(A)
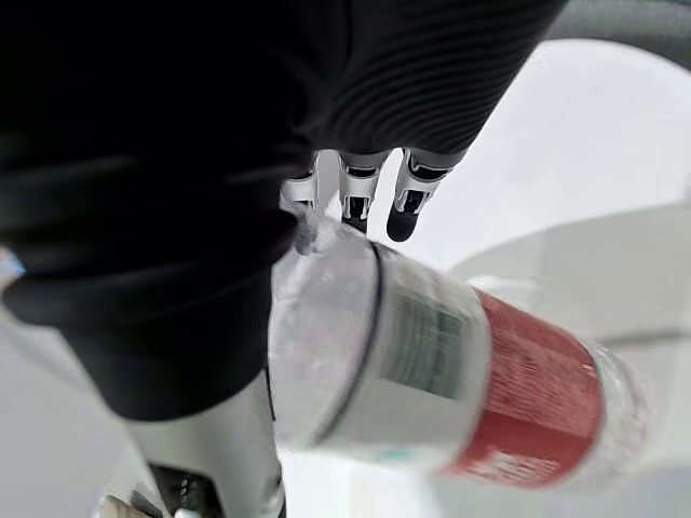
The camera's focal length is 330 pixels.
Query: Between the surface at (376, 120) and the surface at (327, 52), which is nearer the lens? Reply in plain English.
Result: Of the surface at (376, 120) and the surface at (327, 52), the one nearer the lens is the surface at (327, 52).
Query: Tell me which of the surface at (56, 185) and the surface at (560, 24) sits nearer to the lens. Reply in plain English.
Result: Between the surface at (56, 185) and the surface at (560, 24), the lens is nearest to the surface at (56, 185).
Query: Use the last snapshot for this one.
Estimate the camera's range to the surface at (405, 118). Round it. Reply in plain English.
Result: The z-distance from the camera to the surface at (405, 118) is 7cm.
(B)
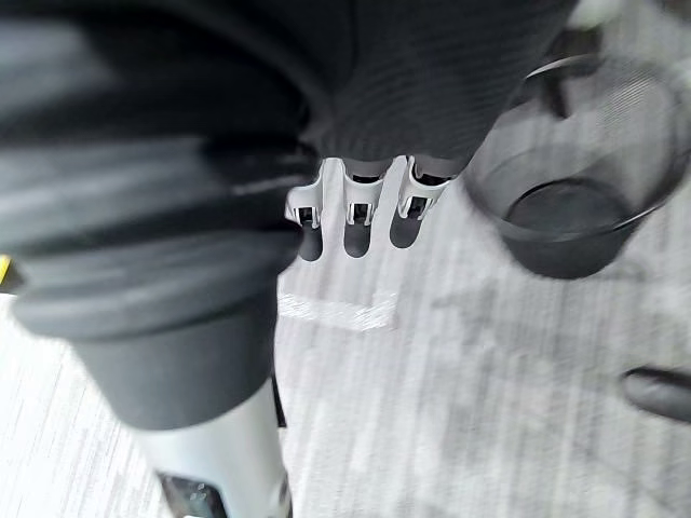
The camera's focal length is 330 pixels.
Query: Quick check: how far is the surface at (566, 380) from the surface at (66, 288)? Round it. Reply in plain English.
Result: Straight-line distance, the surface at (566, 380) to the surface at (66, 288): 63cm.
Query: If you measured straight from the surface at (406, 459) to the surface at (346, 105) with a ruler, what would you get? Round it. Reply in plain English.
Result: The real-world distance between the surface at (406, 459) and the surface at (346, 105) is approximately 65cm.
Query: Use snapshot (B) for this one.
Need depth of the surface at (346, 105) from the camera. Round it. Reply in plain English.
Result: In camera coordinates, the surface at (346, 105) has a depth of 7cm.
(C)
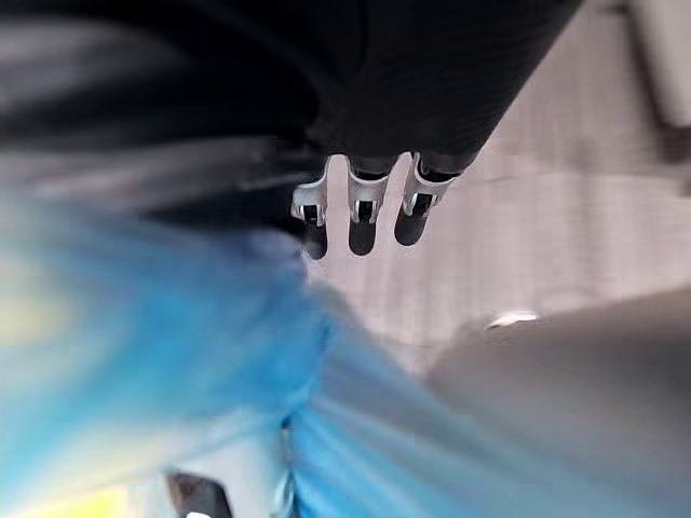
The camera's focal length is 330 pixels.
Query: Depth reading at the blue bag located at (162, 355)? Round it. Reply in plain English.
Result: The camera is separated from the blue bag located at (162, 355) by 5cm.
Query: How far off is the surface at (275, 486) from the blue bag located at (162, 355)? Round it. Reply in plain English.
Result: The 3D distance between the blue bag located at (162, 355) and the surface at (275, 486) comes to 4cm.
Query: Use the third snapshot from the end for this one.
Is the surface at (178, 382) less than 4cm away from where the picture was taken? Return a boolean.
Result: False
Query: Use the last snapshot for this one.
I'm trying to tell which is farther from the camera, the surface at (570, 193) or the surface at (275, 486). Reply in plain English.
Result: Out of the surface at (570, 193) and the surface at (275, 486), the one further from the camera is the surface at (570, 193).
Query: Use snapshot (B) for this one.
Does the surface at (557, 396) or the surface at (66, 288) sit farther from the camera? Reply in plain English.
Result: Comparing the surface at (557, 396) with the surface at (66, 288), the object at greater depth is the surface at (557, 396).
